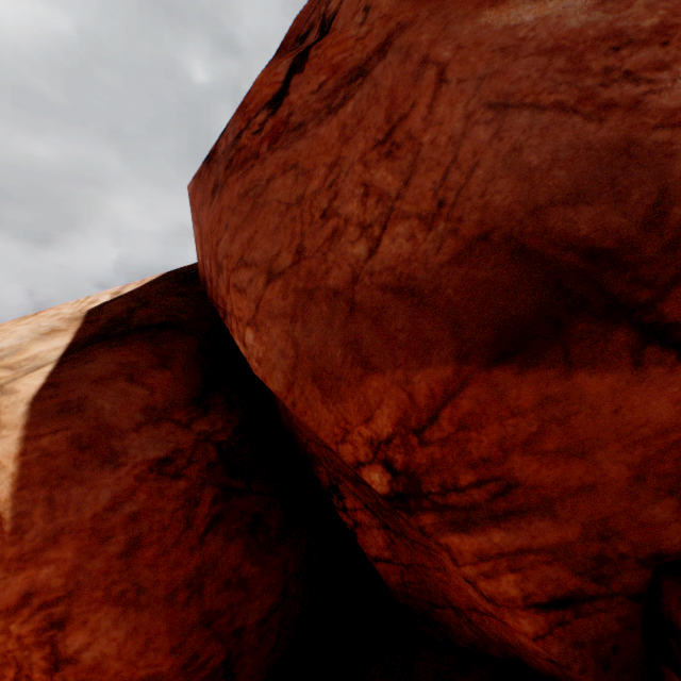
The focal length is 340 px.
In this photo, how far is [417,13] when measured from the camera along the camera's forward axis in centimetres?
454

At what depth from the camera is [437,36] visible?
13.8ft

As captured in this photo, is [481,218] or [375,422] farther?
[375,422]

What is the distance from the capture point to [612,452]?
324 centimetres

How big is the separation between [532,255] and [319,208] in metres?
3.01

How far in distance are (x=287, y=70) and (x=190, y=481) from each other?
23.7 ft

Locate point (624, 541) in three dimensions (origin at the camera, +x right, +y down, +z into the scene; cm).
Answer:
(297, 210, 356)

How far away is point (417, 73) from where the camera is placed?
429cm

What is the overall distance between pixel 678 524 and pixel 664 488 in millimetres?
466

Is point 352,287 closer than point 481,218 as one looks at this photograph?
No

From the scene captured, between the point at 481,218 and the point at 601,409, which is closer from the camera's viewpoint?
the point at 601,409

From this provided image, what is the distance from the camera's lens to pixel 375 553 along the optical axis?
657 cm

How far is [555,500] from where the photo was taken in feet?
11.7

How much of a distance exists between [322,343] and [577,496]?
3.32 metres

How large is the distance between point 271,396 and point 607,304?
258 inches

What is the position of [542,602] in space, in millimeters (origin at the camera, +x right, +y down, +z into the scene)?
(2288, 2976, 3863)

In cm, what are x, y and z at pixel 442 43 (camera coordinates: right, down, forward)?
(123, -360, 412)

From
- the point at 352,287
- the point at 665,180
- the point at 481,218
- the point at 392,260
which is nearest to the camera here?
the point at 665,180

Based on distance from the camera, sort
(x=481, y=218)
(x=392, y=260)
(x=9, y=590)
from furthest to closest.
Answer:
1. (x=9, y=590)
2. (x=392, y=260)
3. (x=481, y=218)

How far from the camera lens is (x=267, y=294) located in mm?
5250

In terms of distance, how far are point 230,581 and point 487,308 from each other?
602 cm

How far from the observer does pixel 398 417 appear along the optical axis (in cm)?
404

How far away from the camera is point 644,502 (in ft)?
11.0
